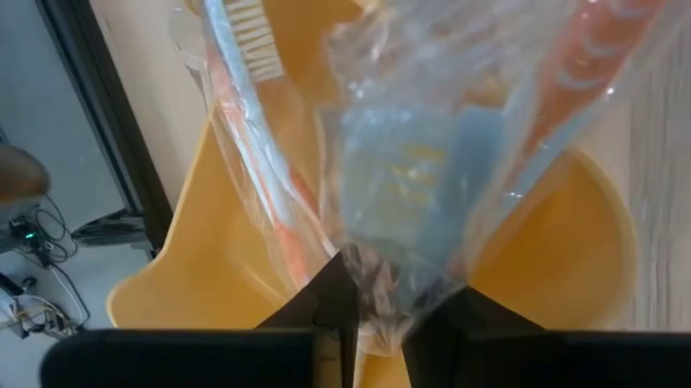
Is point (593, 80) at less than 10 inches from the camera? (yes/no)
Yes
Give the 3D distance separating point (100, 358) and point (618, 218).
6.7 inches
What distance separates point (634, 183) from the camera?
5.3 inches
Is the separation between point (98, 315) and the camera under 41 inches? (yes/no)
No
